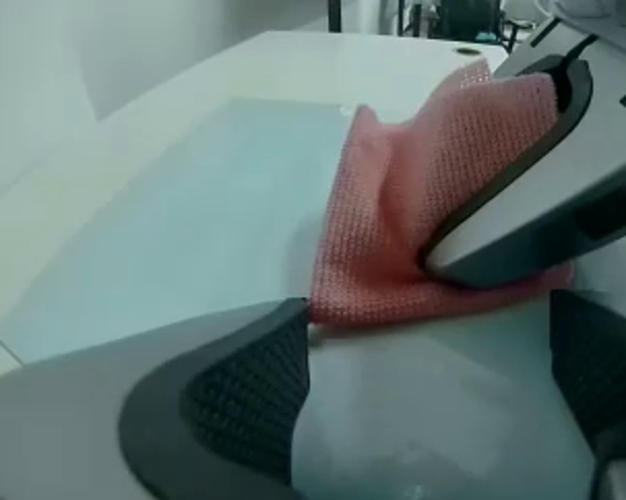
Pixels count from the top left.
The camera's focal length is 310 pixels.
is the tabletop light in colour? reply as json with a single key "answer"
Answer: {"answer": "yes"}
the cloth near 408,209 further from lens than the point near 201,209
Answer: No
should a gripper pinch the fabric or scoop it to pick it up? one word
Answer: pinch
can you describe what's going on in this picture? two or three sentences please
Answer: a pinkish-red woven cloth is bunched up on a pale, smooth tabletop, with a grey and black gripper-like arm pressing into it. two dark, ridged gripper fingers show at the bottom of the view. the background has a light wall and some dark furniture-like shapes.
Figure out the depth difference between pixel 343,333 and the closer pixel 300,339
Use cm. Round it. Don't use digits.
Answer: Four centimetres
